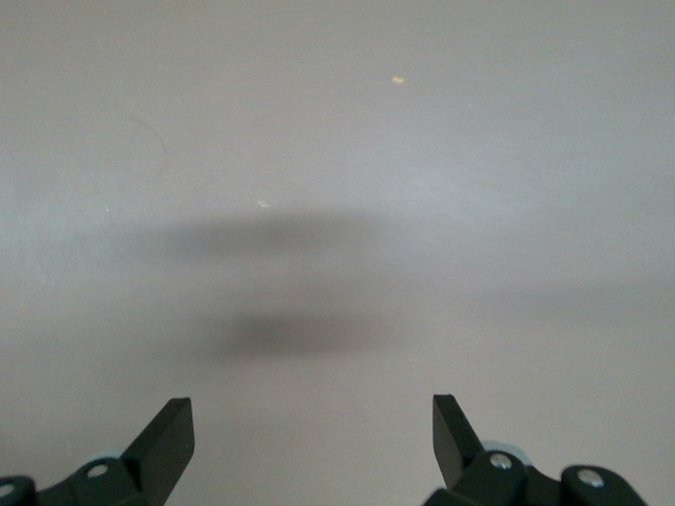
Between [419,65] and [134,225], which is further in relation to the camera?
[134,225]

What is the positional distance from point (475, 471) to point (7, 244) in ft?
1.382

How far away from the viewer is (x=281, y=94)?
335mm

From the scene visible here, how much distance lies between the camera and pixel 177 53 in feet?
1.104

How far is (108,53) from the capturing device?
1.114 feet

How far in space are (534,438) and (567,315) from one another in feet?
0.360

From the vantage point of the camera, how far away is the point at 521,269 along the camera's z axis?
13.26 inches

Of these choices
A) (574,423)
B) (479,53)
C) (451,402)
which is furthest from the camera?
(574,423)

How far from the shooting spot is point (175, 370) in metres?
0.359

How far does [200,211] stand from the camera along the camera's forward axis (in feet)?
1.137

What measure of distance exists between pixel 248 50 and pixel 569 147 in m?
0.273

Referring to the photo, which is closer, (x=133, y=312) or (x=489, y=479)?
(x=489, y=479)

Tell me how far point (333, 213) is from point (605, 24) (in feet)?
0.853

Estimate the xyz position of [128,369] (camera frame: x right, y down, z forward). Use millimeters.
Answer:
(-189, 103, 361)

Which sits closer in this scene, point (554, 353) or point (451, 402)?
point (451, 402)

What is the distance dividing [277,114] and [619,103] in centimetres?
27.5

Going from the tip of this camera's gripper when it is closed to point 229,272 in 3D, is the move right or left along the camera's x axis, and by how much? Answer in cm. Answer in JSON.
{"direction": "left", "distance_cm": 8.4}

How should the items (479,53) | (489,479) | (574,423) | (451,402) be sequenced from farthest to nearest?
(574,423), (479,53), (451,402), (489,479)

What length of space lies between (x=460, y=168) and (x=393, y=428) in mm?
229

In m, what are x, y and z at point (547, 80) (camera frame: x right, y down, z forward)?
(0.166, -0.139, 0.323)

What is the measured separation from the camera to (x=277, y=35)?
33.1 cm

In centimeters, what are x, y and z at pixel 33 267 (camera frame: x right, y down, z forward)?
(-27.2, 1.1, 35.8)

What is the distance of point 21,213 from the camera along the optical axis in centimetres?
35.5

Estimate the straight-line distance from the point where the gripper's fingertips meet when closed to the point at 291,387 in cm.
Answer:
20.1

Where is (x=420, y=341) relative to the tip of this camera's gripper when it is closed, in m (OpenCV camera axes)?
(0.079, 0.013, 0.182)

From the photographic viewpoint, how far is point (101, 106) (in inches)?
13.54

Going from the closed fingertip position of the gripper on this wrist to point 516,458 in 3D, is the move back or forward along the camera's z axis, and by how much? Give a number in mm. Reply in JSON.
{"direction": "back", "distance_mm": 59}
